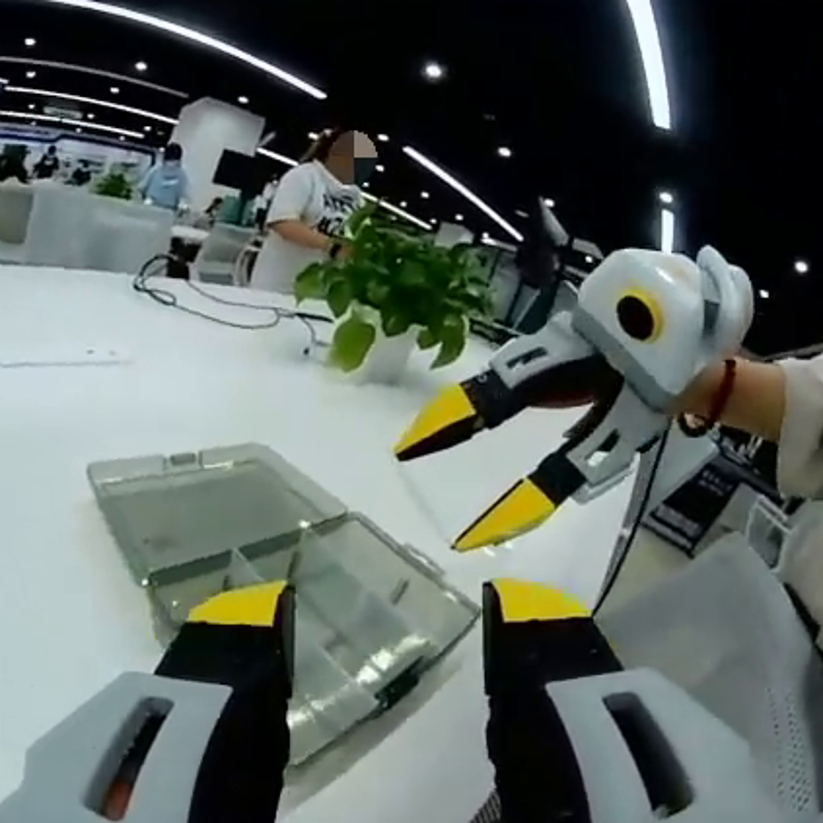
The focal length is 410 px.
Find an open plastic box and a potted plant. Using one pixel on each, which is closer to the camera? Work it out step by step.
Open plastic box: pixel (269, 563), depth ≈ 23.7 cm
Potted plant: pixel (395, 290), depth ≈ 67.8 cm
Comparison: 23.7 < 67.8
Closer: open plastic box
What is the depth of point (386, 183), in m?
5.137
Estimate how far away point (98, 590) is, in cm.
18.0
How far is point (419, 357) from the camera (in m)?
1.125
